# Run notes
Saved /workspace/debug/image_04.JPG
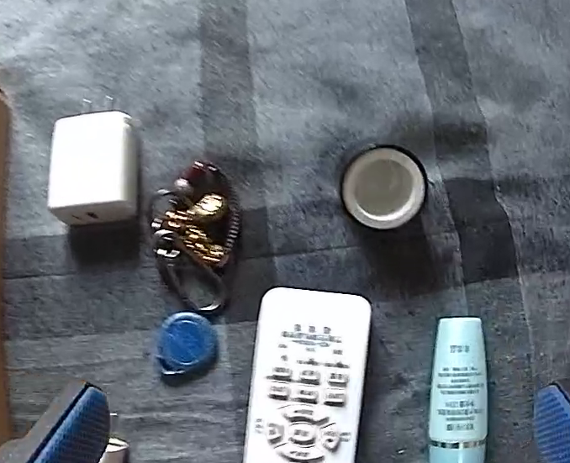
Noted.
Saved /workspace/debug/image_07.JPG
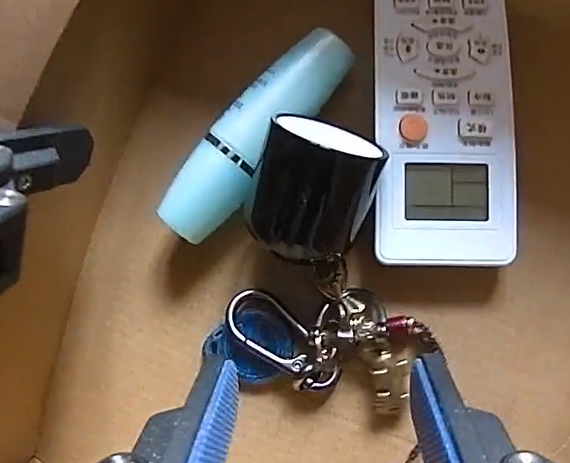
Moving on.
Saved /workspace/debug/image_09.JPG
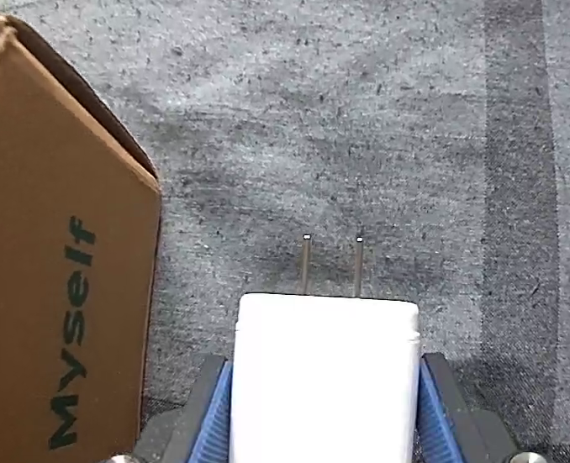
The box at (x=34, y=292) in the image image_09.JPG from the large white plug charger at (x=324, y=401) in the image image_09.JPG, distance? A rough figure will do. approximately 75 millimetres
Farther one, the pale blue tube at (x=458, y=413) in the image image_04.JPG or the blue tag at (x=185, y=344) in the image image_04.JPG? the blue tag
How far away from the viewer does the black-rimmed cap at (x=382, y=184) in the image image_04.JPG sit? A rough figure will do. approximately 214 millimetres
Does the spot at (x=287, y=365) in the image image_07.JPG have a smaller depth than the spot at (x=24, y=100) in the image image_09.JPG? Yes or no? no
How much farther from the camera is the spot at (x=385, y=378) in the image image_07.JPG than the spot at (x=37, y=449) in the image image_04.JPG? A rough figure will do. 82 millimetres
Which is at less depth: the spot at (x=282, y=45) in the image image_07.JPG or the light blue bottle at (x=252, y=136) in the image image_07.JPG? the light blue bottle at (x=252, y=136) in the image image_07.JPG
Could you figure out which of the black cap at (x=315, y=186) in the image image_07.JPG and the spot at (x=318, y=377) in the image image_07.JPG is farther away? the spot at (x=318, y=377) in the image image_07.JPG
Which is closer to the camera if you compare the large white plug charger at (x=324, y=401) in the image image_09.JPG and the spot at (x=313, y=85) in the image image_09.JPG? the large white plug charger at (x=324, y=401) in the image image_09.JPG
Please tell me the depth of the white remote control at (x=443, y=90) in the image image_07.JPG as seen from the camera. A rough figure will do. approximately 160 millimetres
